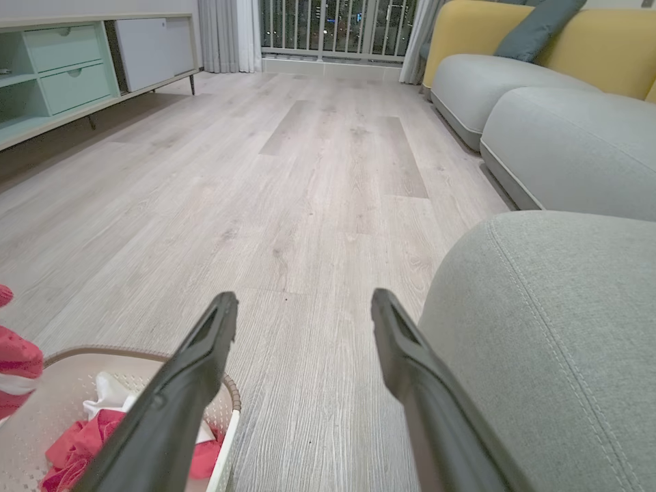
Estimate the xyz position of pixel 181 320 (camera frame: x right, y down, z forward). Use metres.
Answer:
(-0.321, 0.163, 0.726)

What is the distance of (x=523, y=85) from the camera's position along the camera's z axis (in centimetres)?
154.6

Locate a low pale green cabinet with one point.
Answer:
(1,89)

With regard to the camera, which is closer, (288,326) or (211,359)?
(211,359)

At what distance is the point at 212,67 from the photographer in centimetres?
343.1

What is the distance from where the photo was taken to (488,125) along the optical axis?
61.90 inches

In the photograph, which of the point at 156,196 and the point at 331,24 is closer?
the point at 156,196

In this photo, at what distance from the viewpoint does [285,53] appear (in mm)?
3880

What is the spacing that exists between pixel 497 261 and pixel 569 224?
10.7cm

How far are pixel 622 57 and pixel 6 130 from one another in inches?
102.44

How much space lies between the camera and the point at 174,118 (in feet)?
6.670

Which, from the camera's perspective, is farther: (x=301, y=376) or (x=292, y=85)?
(x=292, y=85)

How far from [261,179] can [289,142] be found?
0.498m

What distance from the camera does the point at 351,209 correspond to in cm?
121.8

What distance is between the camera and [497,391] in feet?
1.074

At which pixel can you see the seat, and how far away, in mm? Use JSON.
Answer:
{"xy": [582, 355], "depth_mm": 280}

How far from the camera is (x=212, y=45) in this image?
331.8cm

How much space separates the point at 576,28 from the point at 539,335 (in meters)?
2.475

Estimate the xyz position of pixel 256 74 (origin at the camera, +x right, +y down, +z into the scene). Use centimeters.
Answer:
(-75.6, -181.4, 356.3)
